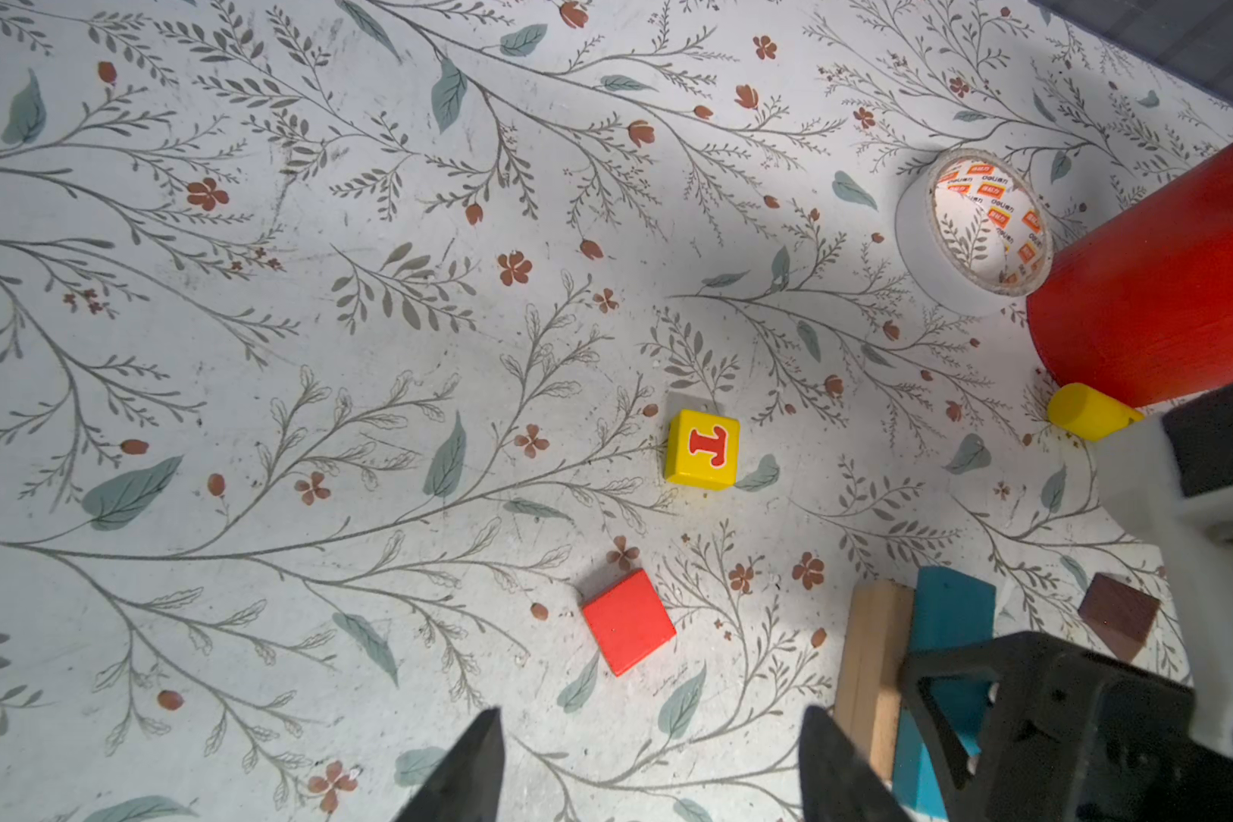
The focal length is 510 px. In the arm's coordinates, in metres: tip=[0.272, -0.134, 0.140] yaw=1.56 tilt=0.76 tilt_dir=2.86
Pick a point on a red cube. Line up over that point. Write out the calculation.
Red cube: pixel (628, 620)
Going straight down, the gripper lands at: (569, 657)
Error right in the picture: about 0.022 m
Error up in the picture: about 0.014 m
Picture right, in the arm's axes = (cos(yaw), sin(yaw)) = (cos(1.56), sin(1.56)) = (0.011, 1.000)
Picture up, in the arm's axes = (-sin(yaw), cos(yaw)) = (-1.000, 0.011)
Move = error right * picture right + error up * picture up = 0.022 * (0.011, 1.000) + 0.014 * (-1.000, 0.011) = (-0.014, 0.022) m
Target = tip + move = (0.272, -0.134) + (-0.014, 0.022) = (0.258, -0.112) m
Length of the move = sqrt((-0.014)^2 + 0.022^2) = 0.026 m
Lined up before the move (within 0.02 m)? 0.026 >= 0.02, so no
